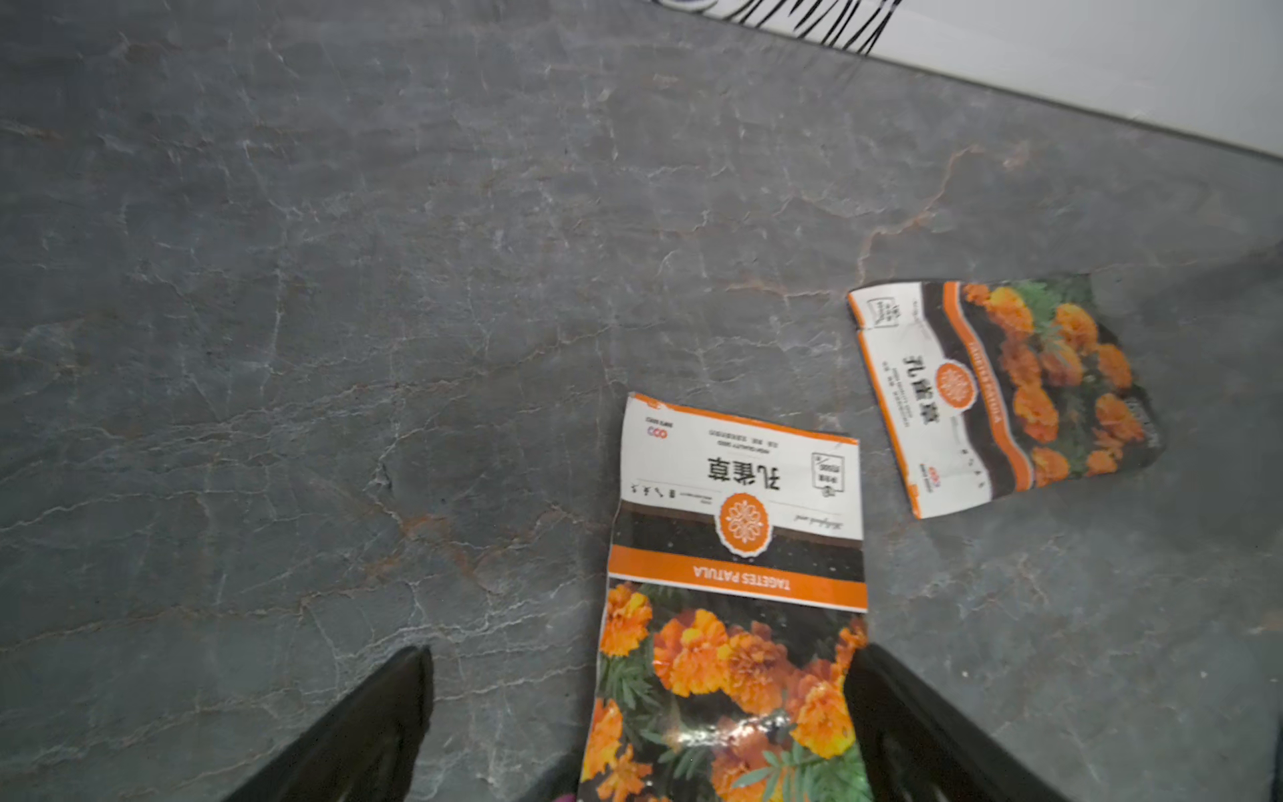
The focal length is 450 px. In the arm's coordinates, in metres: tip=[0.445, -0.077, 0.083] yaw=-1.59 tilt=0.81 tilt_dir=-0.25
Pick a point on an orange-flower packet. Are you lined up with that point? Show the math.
Orange-flower packet: at (1013, 399)
Where the gripper would land if it went straight down: (587, 616)
Gap right in the image ≈ 0.223 m
Gap up in the image ≈ 0.093 m
Image right, in the arm's axes = (cos(yaw), sin(yaw)) = (cos(-1.59), sin(-1.59)) = (-0.019, -1.000)
Image up, in the arm's axes = (-sin(yaw), cos(yaw)) = (1.000, -0.019)
Move = gap right × image right + gap up × image up = 0.223 × (-0.019, -1.000) + 0.093 × (1.000, -0.019) = (0.089, -0.225) m
Goal = tip + move = (0.445, -0.077) + (0.089, -0.225) = (0.534, -0.302) m
Length of the move = √(0.089² + (-0.225)²) = 0.242 m
Lined up (within 0.02 m)? 0.242 ≥ 0.02, so no
